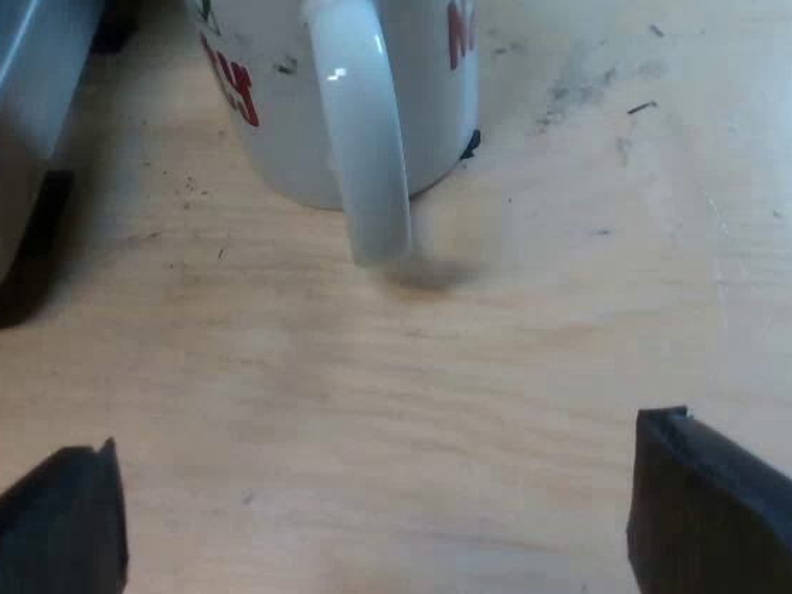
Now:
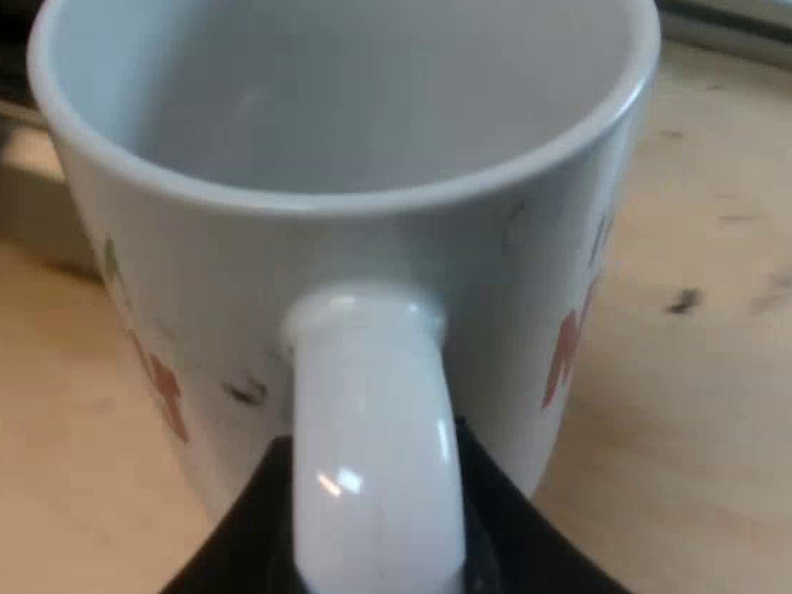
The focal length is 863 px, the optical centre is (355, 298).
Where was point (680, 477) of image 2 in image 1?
[513, 285]
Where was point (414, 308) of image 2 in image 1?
moved
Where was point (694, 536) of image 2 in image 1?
[540, 335]
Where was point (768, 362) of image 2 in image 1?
[572, 152]
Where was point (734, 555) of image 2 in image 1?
[582, 338]
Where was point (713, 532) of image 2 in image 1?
[557, 325]
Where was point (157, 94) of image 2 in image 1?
out of view
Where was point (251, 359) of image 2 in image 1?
moved
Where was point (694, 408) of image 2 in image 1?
[512, 219]
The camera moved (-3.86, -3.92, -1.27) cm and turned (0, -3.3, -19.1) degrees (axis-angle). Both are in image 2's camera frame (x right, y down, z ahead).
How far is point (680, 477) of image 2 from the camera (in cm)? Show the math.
Match in image 1: (513, 285)
Lens distortion: small
With the camera's turn undone = (513, 285) rotated by (0, 3.3, 19.1) degrees = (560, 346)
Shift in y = 346 - 477 = -131 px
Pixels from centre = 346 - 298 = 48 px
Depth = (focal length * move down - pixels from centre * move ahead) / shift = (863 * (-3.92) - 48 * (-1.27)) / (-131) = (-3382.96 - (-60.96)) / (-131) = -3322 / (-131) = 25.4 cm
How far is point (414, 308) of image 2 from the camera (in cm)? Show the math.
Match in image 1: it moved, so can't triangulate
Estimated depth: about 9.7 cm
